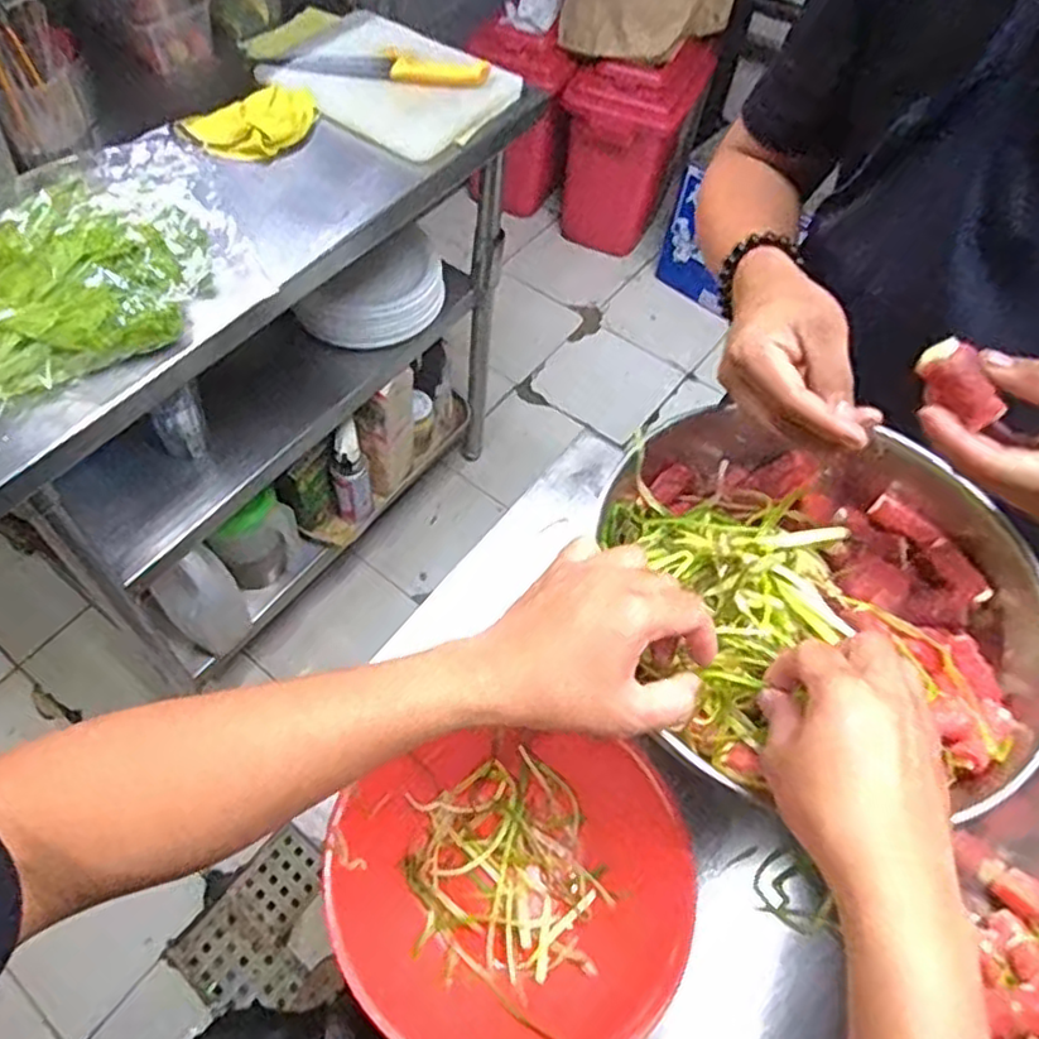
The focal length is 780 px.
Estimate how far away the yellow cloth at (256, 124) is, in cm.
100.1
